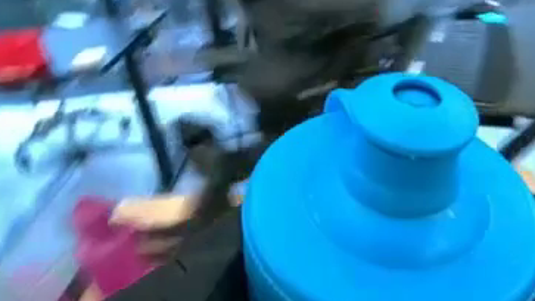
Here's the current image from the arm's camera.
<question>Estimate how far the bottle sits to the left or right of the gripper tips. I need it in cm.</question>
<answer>right: 0.3</answer>
